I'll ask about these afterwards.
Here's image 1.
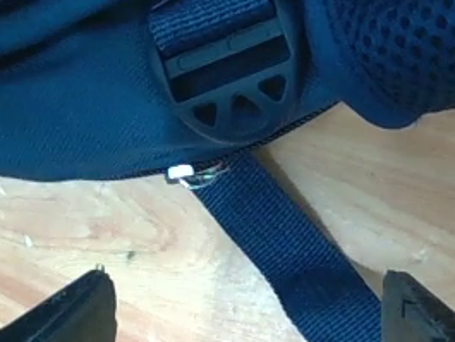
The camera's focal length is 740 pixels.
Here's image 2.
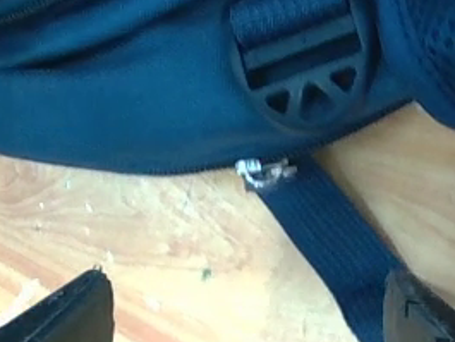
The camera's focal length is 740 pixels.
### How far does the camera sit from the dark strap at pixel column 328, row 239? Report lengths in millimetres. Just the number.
224

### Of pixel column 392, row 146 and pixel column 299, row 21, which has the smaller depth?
pixel column 299, row 21

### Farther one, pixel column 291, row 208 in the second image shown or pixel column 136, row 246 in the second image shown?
pixel column 136, row 246 in the second image shown

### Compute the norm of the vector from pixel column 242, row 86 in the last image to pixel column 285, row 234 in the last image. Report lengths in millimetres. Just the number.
82

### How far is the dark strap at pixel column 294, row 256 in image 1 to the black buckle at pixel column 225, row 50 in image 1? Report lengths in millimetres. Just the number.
86

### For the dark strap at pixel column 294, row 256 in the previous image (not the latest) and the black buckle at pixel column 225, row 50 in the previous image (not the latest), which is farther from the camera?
dark strap

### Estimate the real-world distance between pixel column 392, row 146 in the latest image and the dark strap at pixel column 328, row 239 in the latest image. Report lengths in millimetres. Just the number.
34

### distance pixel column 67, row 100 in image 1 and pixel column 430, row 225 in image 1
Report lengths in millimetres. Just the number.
102

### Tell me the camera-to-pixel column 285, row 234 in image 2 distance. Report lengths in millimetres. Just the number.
238

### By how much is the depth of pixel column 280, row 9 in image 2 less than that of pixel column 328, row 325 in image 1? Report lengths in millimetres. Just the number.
54

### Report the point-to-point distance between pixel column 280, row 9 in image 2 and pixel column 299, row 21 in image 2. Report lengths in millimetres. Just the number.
5

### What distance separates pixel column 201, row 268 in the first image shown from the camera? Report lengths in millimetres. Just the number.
237

